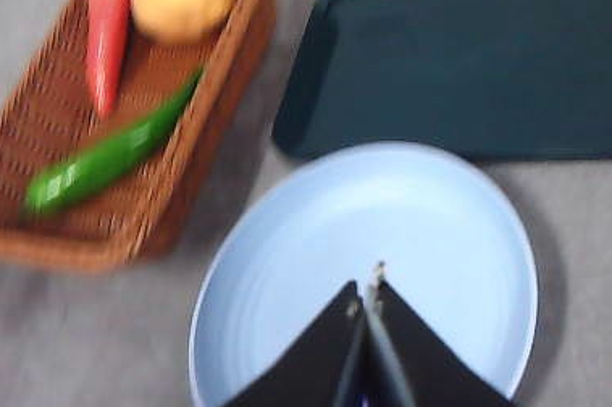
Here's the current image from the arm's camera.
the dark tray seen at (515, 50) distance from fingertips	34.9 cm
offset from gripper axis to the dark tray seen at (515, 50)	right by 9.5 cm, down by 2.9 cm
